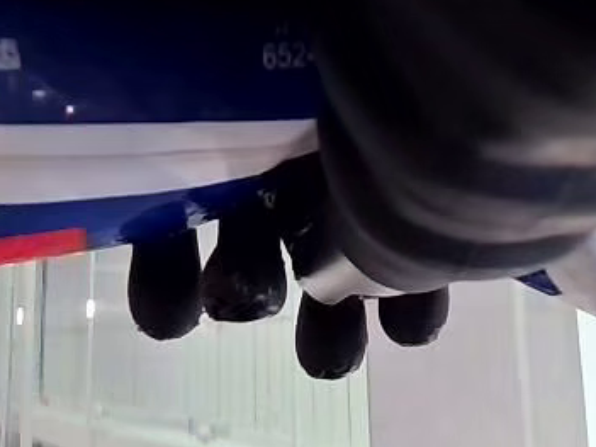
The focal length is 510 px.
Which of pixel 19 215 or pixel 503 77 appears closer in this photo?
pixel 503 77

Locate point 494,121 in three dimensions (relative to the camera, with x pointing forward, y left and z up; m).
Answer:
(0.062, -0.024, 0.012)

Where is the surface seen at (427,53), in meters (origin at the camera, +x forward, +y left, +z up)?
(0.062, -0.015, 0.020)

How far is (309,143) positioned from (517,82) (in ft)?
0.117

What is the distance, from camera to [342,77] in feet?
0.230

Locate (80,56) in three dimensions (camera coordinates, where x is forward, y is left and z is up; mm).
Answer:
(69, 28, 21)

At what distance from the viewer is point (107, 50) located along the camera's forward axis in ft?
0.231

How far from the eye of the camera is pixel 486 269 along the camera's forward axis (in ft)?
0.271

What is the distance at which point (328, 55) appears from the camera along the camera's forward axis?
2.74 inches

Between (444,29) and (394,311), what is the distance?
0.092m

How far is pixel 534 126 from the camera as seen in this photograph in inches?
2.40

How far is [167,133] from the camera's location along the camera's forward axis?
79 mm

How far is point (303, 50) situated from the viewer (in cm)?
8.0

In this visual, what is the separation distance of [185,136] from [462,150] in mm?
41

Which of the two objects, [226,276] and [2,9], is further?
[226,276]

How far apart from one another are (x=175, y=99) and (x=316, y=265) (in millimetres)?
44

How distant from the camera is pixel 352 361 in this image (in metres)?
0.136

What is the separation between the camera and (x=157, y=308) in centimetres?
12.0

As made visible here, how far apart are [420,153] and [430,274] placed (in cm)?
2.5

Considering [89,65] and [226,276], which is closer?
[89,65]

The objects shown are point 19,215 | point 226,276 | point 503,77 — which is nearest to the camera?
point 503,77

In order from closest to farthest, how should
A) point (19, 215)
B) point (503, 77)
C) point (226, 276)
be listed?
point (503, 77), point (19, 215), point (226, 276)

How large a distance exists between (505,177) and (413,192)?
0.041 feet
